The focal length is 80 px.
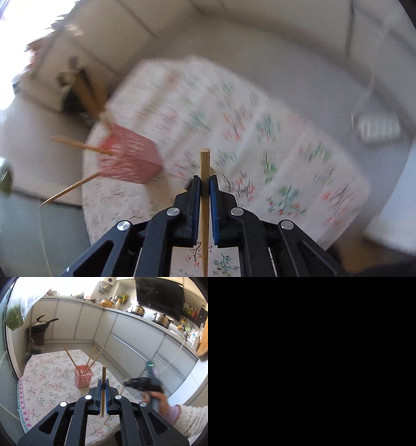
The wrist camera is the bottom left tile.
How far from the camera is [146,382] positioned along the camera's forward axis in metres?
0.212

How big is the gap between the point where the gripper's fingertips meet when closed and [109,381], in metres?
0.406

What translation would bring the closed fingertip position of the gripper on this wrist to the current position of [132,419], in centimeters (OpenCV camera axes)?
(2.1, 0.6, -8.7)

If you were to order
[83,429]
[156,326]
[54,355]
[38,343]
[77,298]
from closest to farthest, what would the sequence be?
[83,429] → [54,355] → [156,326] → [38,343] → [77,298]

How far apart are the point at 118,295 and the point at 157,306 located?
84.0 cm

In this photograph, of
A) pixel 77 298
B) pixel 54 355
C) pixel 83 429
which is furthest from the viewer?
pixel 77 298

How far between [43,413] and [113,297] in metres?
2.038

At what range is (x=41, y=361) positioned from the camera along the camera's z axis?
1.374 ft

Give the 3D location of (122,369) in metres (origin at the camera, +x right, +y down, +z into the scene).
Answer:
(0.259, 0.104, 1.079)

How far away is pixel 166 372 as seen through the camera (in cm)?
59.6

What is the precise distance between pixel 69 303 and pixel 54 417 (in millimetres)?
1303

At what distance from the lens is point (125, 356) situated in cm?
100.8

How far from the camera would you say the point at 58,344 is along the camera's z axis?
1158mm

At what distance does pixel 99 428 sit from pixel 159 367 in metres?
0.737

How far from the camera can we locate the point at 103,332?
1296 millimetres

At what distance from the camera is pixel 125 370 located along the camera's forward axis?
1.022 m

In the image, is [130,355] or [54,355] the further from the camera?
[130,355]

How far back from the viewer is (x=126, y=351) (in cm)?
98.1

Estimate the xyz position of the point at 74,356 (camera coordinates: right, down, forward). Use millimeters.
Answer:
(-233, -47, 610)

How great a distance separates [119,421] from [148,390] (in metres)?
0.231

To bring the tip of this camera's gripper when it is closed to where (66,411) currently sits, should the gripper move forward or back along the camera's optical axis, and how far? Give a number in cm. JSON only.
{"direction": "back", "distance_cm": 7.8}

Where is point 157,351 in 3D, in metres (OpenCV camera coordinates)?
(0.534, -0.103, 0.665)

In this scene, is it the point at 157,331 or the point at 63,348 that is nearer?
the point at 157,331

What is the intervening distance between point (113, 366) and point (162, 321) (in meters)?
0.971

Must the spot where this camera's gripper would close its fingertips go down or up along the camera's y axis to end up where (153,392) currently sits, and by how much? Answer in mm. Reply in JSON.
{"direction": "down", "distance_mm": 54}

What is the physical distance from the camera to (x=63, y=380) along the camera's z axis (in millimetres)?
400

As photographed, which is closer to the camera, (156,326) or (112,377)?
(112,377)
